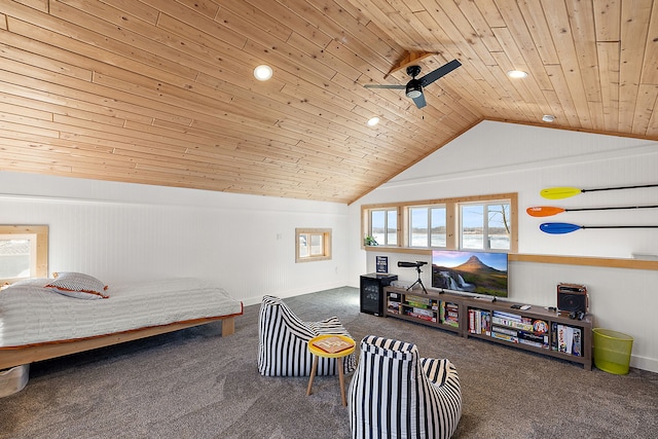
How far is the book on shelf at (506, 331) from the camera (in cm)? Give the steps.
Opposite edges: (492, 328), (517, 333)
Physical size ≈ 32.8 cm
Apparent size = √((517 − 492)² + (333 − 328)²) = 25 px
Focal length ≈ 310 px
Depth = focal length × physical size / apparent size = 310 × 32.8 / 25 = 406.7 cm
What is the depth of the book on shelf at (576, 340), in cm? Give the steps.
Opposite edges: (577, 328), (576, 356)
Physical size ≈ 29.9 cm
Apparent size = √((577 − 576)² + (356 − 328)²) = 28 px
Depth = focal length × physical size / apparent size = 310 × 29.9 / 28 = 331.0 cm
